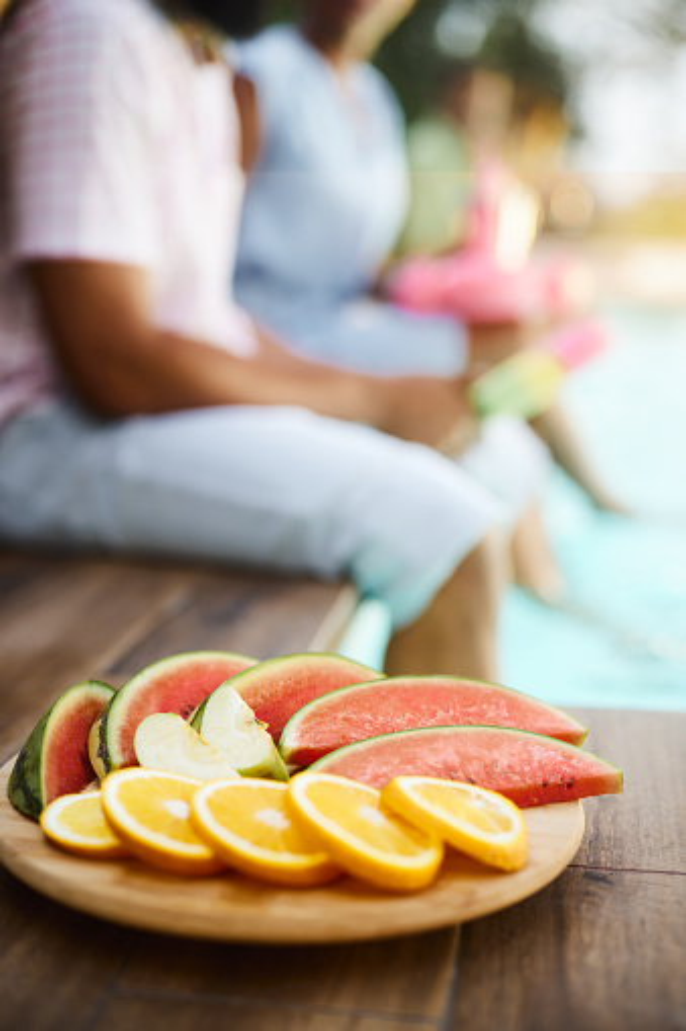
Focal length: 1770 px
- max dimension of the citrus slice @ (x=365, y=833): 8.1 cm
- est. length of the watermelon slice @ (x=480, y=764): 15.9 cm
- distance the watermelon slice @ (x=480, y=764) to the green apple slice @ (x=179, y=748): 15.6 cm
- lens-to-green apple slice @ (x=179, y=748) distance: 90.3 cm
